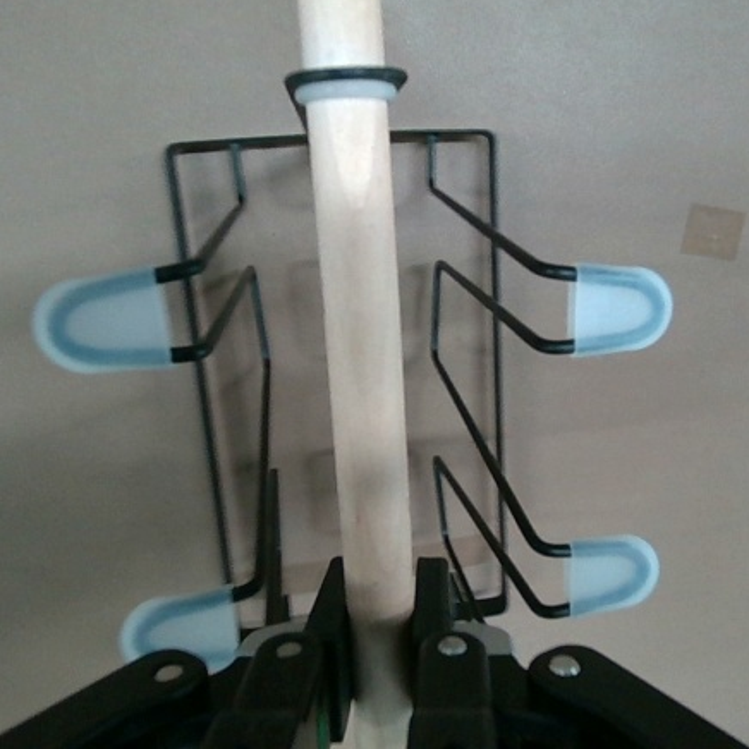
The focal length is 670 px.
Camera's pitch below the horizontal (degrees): 72
